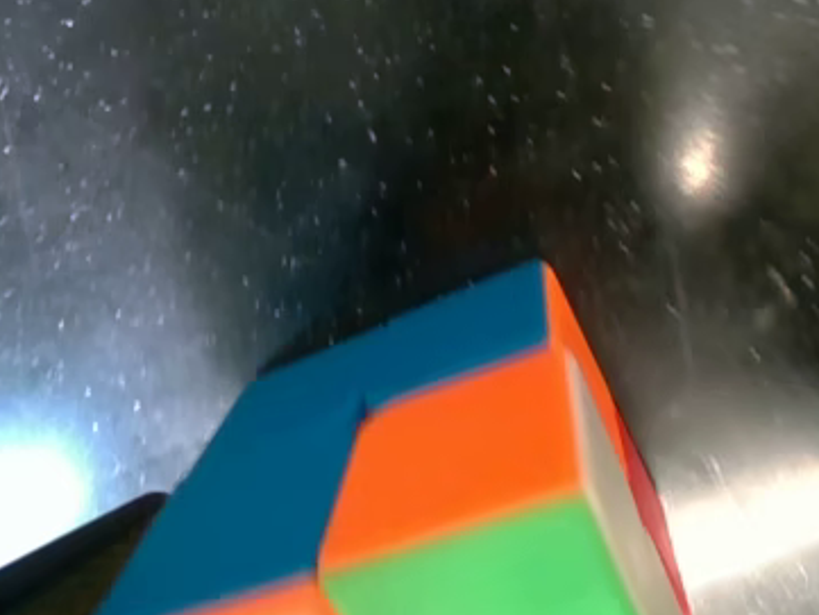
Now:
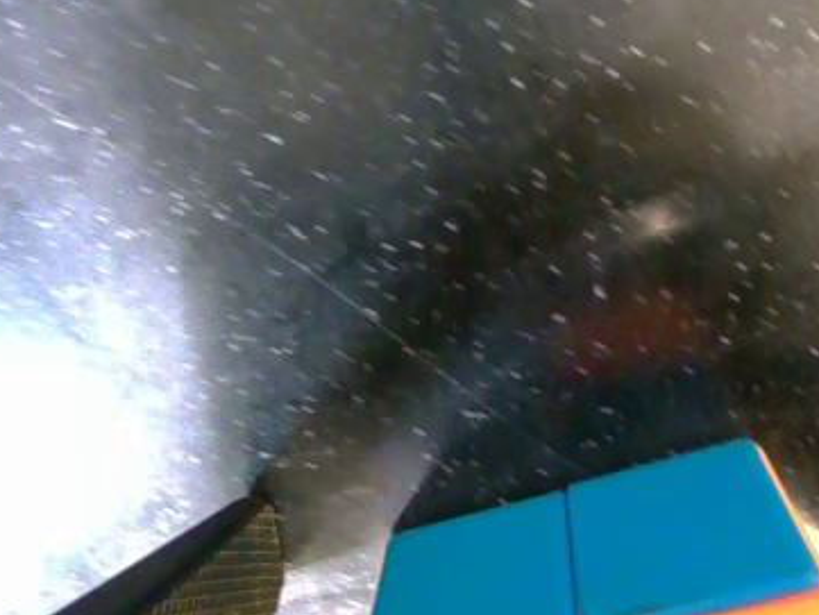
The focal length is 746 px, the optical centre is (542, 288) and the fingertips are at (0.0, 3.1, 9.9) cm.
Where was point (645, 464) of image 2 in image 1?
[448, 294]
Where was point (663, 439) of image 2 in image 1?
[462, 273]
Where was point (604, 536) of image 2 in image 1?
[398, 350]
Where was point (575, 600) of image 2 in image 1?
[362, 394]
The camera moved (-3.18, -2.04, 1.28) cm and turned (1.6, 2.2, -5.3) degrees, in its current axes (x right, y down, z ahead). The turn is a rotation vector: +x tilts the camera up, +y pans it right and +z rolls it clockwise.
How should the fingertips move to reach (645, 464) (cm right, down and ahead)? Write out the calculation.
Match in image 1: (448, 294)
Lens distortion: small
Without the rotation = (448, 294) rotated by (-1.6, -2.2, 5.3) degrees = (418, 305)
Parallax in x = 418 - 645 = -227 px
Pixels from centre = 418 - 542 = -124 px
Depth = (focal length * move right - pixels from centre * move ahead) / parallax = (746 * (-3.18) - (-124) * 1.28) / (-227) = (-2372.28 - (-158.72)) / (-227) = -2213.56 / (-227) = 9.8 cm
Right of the camera = (x - centre x) * depth / focal length = (645 - 542) * 9.8 / 746 = 1.4 cm
Down from the camera = (y - centre y) * depth / focal length = (464 - 288) * 9.8 / 746 = 2.3 cm
Offset = (right, down, depth) - fingertips = (1.4, 2.3, 9.8) - (0.0, 3.1, 9.9) = (1.4, -0.8, -0.1) cm
Between the fingers? yes
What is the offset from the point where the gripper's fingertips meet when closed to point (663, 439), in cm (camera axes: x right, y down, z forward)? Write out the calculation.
Match in image 1: (462, 273)
Lens distortion: small
Without the rotation = (462, 273) rotated by (-1.6, -2.2, 5.3) degrees = (434, 285)
Parallax in x = 434 - 663 = -229 px
Pixels from centre = 434 - 542 = -108 px
Depth = (focal length * move right - pixels from centre * move ahead) / parallax = (746 * (-3.18) - (-108) * 1.28) / (-229) = (-2372.28 - (-138.24)) / (-229) = -2234.04 / (-229) = 9.8 cm
Right of the camera = (x - centre x) * depth / focal length = (663 - 542) * 9.8 / 746 = 1.6 cm
Down from the camera = (y - centre y) * depth / focal length = (439 - 288) * 9.8 / 746 = 2.0 cm
Offset = (right, down, depth) - fingertips = (1.6, 2.0, 9.8) - (0.0, 3.1, 9.9) = (1.6, -1.1, -0.1) cm
Between the fingers? maybe
